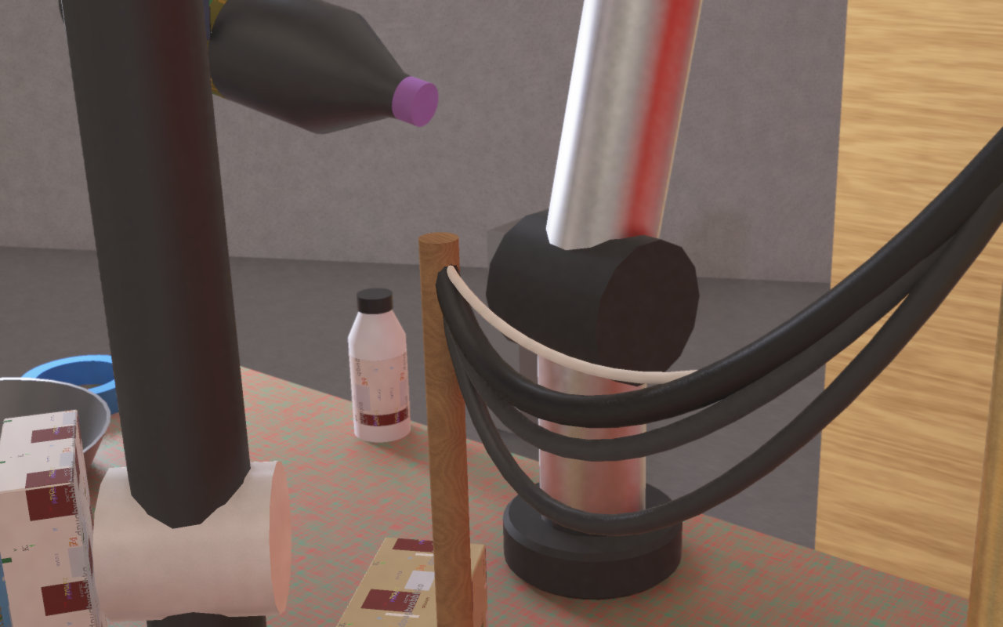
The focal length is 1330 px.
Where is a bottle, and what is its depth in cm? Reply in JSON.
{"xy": [378, 369], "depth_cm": 110.6}
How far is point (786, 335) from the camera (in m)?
0.401
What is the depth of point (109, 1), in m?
0.569
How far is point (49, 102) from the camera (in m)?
4.751
